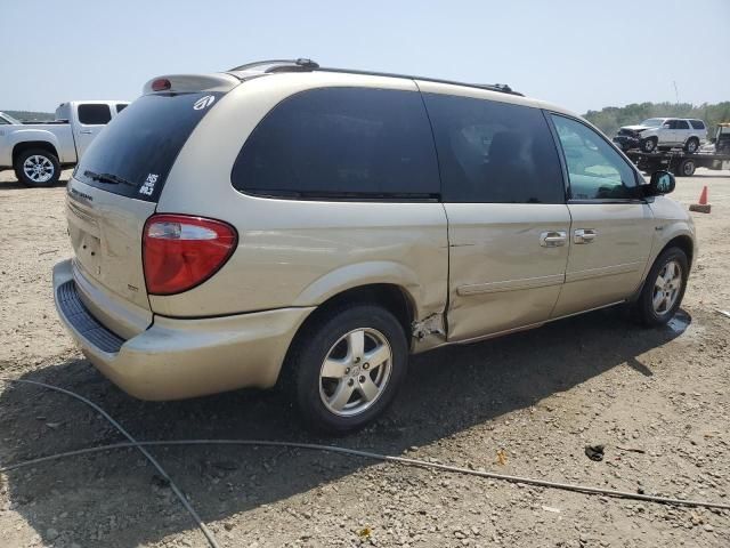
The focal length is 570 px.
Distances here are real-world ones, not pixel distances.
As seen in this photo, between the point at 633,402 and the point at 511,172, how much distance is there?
5.30 ft

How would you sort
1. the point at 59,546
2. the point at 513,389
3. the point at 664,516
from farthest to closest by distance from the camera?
the point at 513,389 → the point at 664,516 → the point at 59,546

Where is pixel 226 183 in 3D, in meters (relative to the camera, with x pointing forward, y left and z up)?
(2.37, 0.58, 0.38)

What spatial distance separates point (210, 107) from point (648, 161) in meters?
23.4

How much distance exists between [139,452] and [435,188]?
1983 millimetres

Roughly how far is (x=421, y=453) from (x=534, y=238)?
4.72 ft

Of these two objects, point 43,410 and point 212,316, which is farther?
point 43,410

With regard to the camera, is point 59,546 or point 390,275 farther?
point 390,275

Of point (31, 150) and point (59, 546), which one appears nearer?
point (59, 546)

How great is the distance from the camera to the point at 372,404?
119 inches

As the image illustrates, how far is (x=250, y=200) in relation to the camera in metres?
2.39

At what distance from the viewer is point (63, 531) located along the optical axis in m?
2.21

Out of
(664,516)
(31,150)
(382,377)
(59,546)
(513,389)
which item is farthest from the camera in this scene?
(31,150)

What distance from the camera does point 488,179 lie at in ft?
10.8

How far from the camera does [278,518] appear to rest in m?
2.37

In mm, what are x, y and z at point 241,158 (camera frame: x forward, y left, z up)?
(2428, 530, 495)

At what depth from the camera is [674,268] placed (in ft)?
15.6

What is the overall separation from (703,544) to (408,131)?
2289 mm

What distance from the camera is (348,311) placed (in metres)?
2.76

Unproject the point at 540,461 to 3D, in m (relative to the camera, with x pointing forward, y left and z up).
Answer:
(2.86, -0.88, -0.95)

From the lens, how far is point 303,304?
255 cm

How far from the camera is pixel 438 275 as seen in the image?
3014 millimetres

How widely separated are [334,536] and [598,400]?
202 cm
